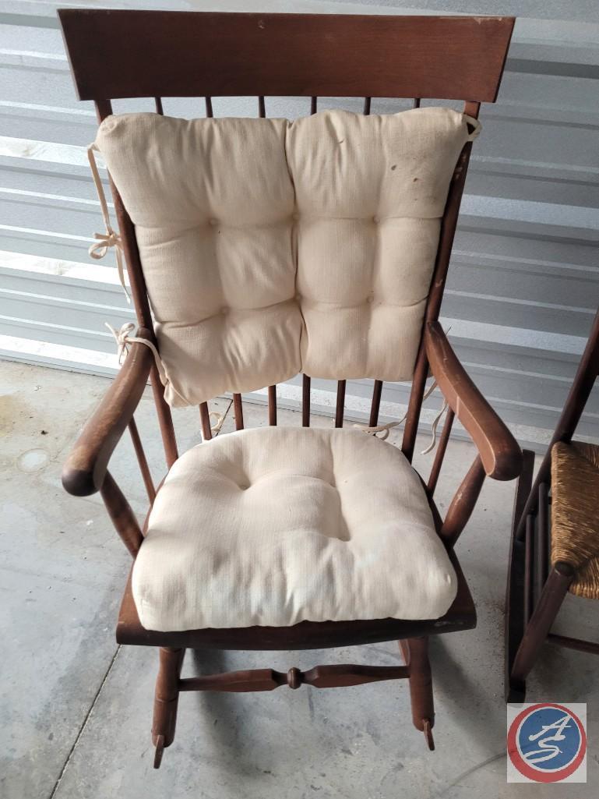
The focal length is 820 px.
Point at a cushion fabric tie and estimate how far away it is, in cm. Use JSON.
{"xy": [109, 232], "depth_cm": 115.5}
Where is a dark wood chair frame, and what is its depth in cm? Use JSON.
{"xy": [287, 71], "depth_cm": 110.5}
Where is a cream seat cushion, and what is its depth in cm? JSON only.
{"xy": [284, 238], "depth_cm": 118.2}
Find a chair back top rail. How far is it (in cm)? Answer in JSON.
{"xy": [286, 72], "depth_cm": 110.6}
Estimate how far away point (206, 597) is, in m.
1.009
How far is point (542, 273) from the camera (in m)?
1.532
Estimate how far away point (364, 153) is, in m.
1.110
